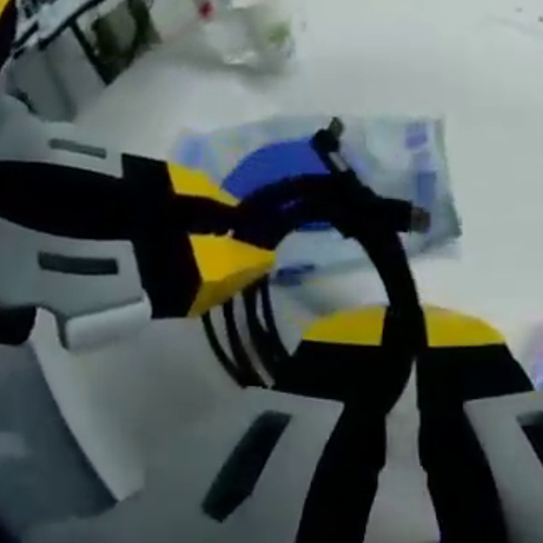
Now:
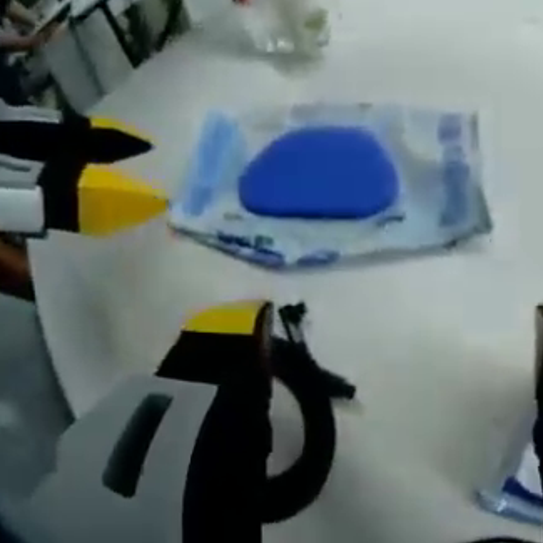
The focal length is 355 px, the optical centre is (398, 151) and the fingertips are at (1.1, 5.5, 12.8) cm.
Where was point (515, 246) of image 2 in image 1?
[485, 247]
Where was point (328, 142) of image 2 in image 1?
[297, 155]
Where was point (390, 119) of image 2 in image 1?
[356, 129]
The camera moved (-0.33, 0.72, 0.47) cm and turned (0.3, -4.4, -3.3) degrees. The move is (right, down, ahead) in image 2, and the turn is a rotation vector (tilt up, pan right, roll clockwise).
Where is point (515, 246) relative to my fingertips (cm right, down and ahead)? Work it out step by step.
Same point in image 1: (485, 247)
Lens distortion: too large to triangulate
Estimated depth ≈ 19.3 cm
Right of the camera ≈ 6.8 cm
Down from the camera ≈ 5.5 cm
From the fingertips = (right, down, depth) − fingertips = (6.8, 5.5, 19.3) − (1.1, 5.5, 12.8) = (5.7, 0.0, 6.5) cm
Would closing now pinch that exact spot? no
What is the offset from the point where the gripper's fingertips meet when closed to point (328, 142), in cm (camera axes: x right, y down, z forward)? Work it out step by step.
Same point in image 1: (297, 155)
Lens distortion: small
With the camera's turn undone = (297, 155) rotated by (-0.3, 4.4, 3.3) degrees = (326, 152)
Parallax in y = 152 − 142 = 10 px
Pixels from centre = 152 − 151 = 1 px
Depth = (focal length × move down − pixels from centre × move ahead) ÷ parallax = (355 × 0.72 − 1 × 0.47) ÷ 10 = (255.6 − 0.47) ÷ 10 = 255.13 ÷ 10 = 25.5 cm
Right of the camera = (x − centre x) × depth ÷ focal length = (328 − 398) × 25.5 ÷ 355 = -5.0 cm
Down from the camera = (y − centre y) × depth ÷ focal length = (142 − 151) × 25.5 ÷ 355 = -0.6 cm
From the fingertips = (right, down, depth) − fingertips = (-5.0, -0.6, 25.5) − (1.1, 5.5, 12.8) = (-6.1, -6.1, 12.7) cm
Would closing now pinch that exact spot? no
